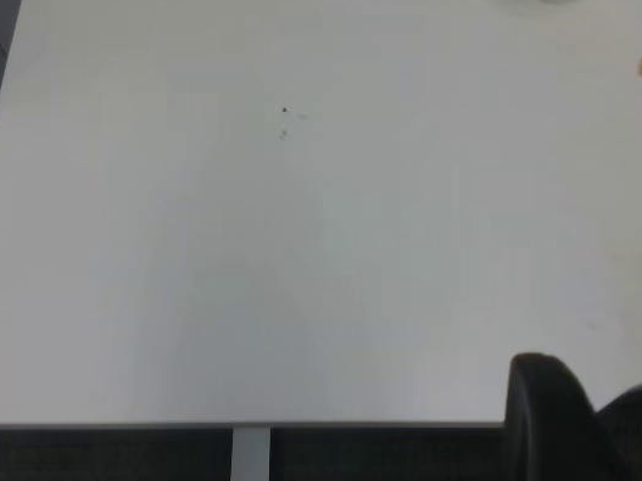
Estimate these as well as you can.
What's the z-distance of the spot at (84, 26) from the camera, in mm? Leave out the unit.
612

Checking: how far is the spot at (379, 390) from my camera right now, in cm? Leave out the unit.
47.3

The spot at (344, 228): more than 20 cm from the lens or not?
Yep.

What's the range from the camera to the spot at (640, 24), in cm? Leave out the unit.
59.8

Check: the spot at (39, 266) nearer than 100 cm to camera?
Yep.

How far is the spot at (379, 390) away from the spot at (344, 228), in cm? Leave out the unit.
11.8

